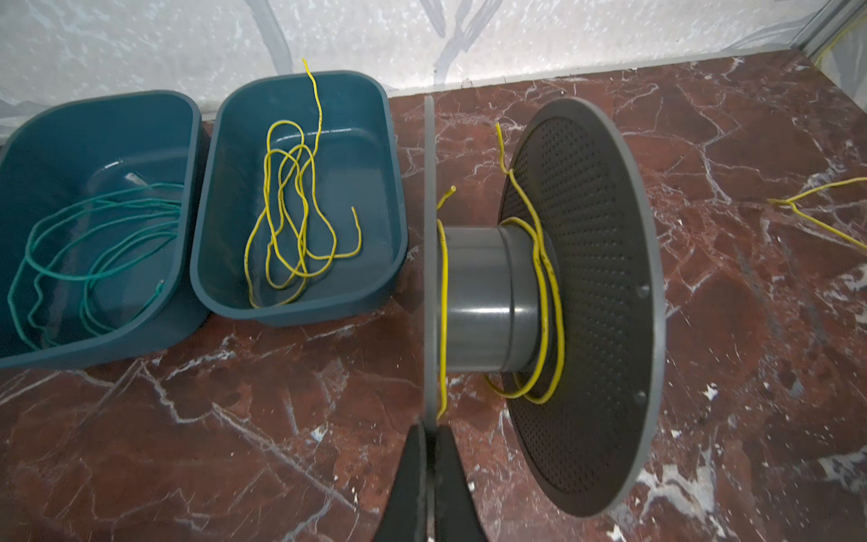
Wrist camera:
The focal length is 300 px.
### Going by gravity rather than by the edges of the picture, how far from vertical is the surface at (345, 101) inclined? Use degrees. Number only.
11

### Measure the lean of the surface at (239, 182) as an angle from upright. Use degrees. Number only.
11

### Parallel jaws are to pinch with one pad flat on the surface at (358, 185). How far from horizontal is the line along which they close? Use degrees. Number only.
88

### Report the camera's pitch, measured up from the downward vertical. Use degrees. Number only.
25

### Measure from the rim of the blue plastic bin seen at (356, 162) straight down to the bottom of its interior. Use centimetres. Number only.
6.0

